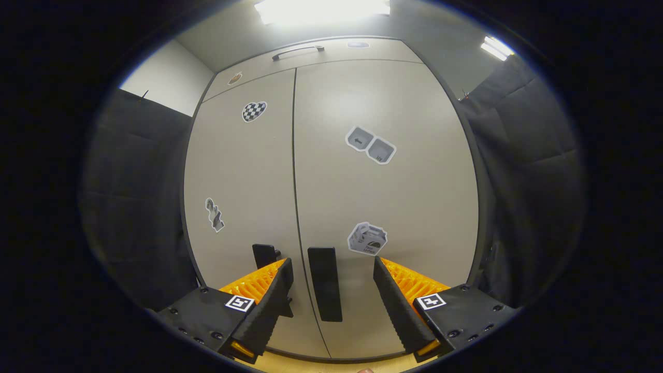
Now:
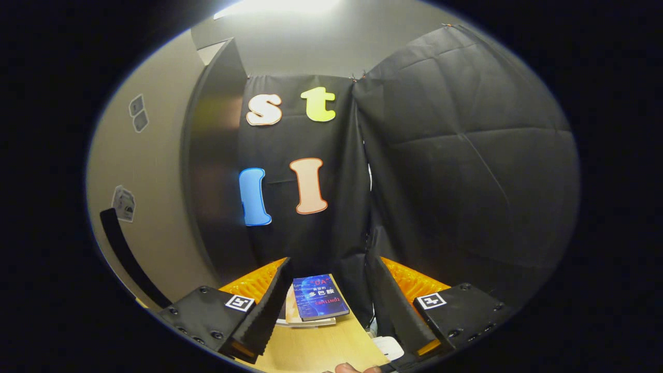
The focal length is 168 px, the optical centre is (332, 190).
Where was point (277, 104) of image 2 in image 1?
hidden
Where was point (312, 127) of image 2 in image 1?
hidden
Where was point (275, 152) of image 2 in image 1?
hidden
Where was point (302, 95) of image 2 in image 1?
hidden
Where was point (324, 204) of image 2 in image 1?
hidden
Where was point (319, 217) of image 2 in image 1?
hidden
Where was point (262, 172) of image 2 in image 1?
hidden
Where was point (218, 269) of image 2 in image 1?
hidden
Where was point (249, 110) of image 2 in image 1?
hidden
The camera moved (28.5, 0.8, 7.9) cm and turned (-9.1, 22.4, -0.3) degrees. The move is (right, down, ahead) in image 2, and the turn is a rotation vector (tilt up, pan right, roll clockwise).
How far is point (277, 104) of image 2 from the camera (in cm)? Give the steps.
In image 1: hidden, so can't triangulate
Depth ≈ 75.3 cm
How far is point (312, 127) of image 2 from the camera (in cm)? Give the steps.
In image 1: hidden, so can't triangulate
Depth ≈ 82.8 cm
